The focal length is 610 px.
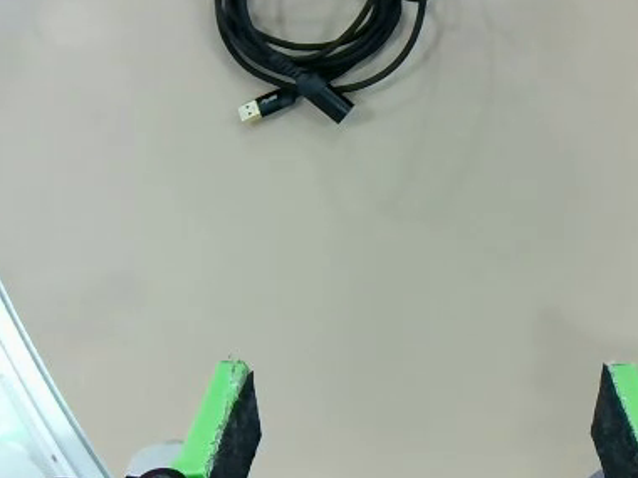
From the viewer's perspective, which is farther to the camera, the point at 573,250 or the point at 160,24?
the point at 160,24

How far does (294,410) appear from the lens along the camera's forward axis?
1.203 ft

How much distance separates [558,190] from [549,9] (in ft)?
0.384

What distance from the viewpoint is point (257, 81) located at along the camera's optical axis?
0.374 m

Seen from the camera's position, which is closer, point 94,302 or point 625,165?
point 625,165

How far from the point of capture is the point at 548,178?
1.138 feet

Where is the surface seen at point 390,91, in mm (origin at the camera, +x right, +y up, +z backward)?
(42, 90, -362)

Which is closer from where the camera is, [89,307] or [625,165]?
[625,165]

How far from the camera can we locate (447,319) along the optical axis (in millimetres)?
354

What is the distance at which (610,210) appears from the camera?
1.118 feet

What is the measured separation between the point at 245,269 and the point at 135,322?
0.083 m

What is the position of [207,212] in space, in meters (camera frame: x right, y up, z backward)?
(-0.070, 0.016, -0.376)

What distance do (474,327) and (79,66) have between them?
1.030 feet

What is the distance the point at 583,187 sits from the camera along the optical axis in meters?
0.343

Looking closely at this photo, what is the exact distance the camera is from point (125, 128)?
0.386 meters

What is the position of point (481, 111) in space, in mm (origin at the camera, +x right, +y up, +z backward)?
(96, 77, -353)

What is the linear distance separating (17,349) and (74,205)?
0.254 m

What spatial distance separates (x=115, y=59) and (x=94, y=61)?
1.6 cm

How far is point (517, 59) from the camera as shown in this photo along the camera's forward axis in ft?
1.150

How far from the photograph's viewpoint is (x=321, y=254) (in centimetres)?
36.6

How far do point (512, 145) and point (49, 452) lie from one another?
20.19 inches
